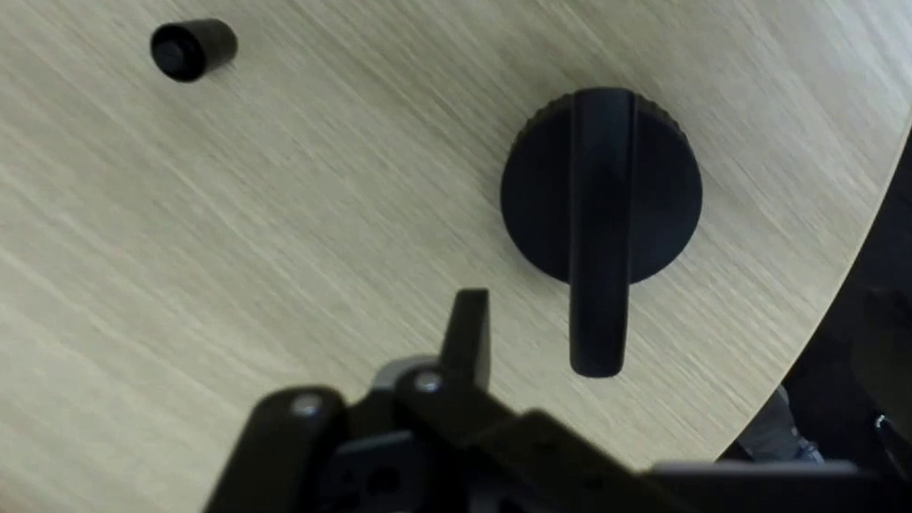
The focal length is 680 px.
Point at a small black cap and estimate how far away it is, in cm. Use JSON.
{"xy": [192, 44], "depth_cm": 21.0}
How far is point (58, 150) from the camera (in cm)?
25.4
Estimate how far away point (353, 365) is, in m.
0.287
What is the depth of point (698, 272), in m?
0.258
